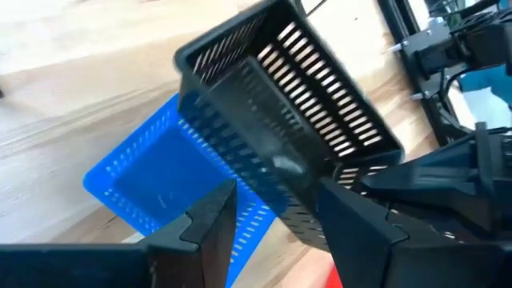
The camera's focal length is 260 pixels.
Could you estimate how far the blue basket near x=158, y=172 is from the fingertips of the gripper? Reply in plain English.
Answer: approx 20.4 centimeters
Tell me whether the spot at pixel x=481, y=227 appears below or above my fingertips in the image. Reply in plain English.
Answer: The spot at pixel x=481, y=227 appears below the fingertips in the image.
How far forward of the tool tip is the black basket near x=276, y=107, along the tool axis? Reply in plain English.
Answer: 13.7 centimeters ahead.
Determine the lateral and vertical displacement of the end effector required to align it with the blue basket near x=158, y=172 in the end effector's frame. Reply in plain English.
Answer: Move the gripper 11.7 centimeters left and 6.5 centimeters down.
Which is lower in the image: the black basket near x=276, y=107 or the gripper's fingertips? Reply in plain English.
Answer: The gripper's fingertips are lower in the image.
